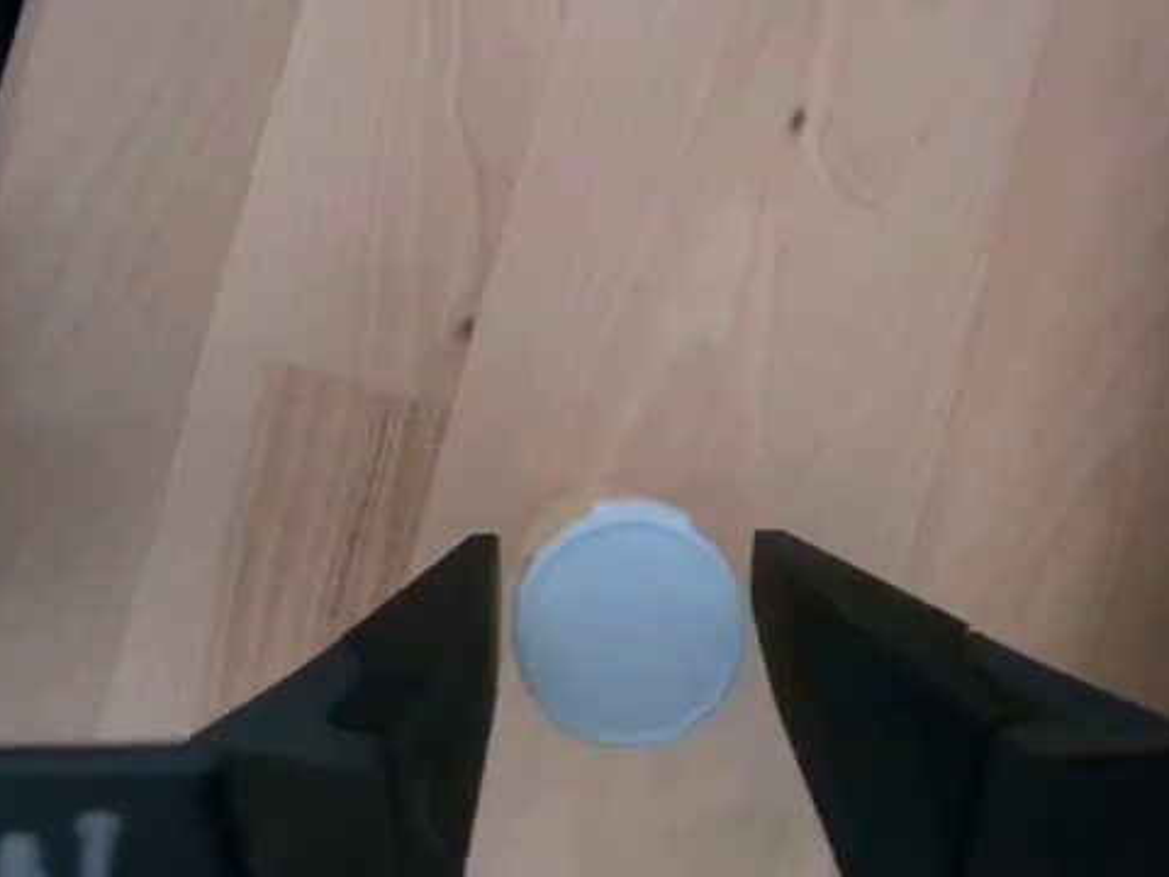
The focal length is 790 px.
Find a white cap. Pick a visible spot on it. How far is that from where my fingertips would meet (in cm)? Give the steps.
Where the fingertips would meet: pixel (633, 570), depth ~ 10.9 cm
White cap: pixel (627, 595), depth ~ 8.6 cm
Ahead = object depth - fingertip depth = 8.6 - 10.9 = -2.3 cm
Right of the fingertips ~ -0.3 cm
Down from the fingertips ~ -0.1 cm
Straight-line distance = sqrt(ahead**2 + right**2 + down**2) = sqrt((-2.3)**2 + (-0.3)**2 + (-0.1)**2) = 2.3 cm
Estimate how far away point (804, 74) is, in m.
0.15
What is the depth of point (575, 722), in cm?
8.7
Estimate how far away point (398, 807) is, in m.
0.06
